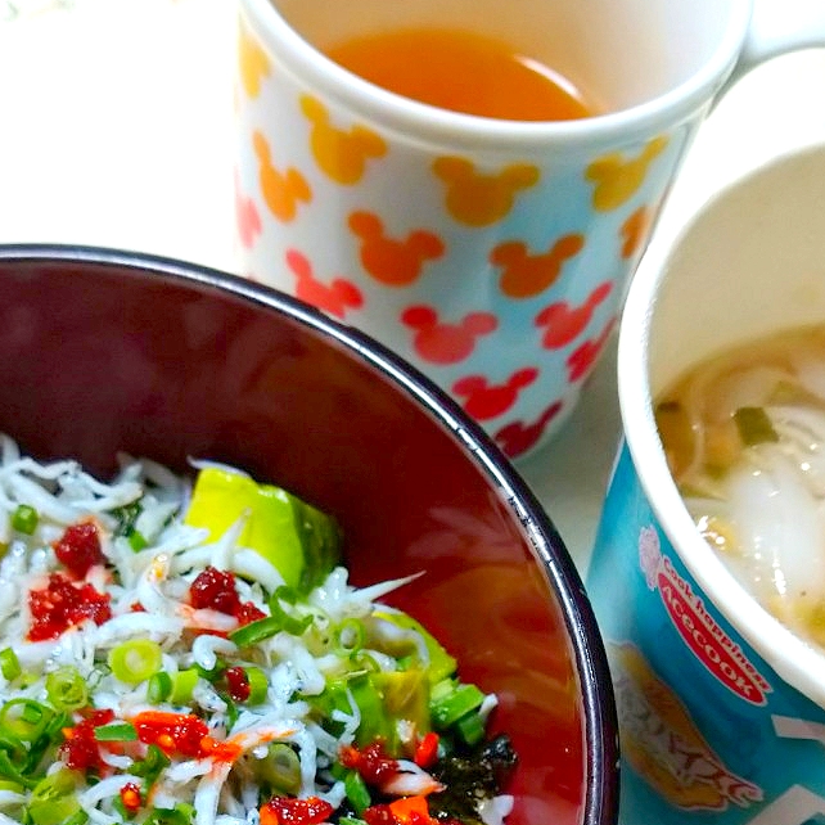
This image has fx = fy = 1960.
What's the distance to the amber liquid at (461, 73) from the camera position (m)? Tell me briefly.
I'd estimate 0.338 m.
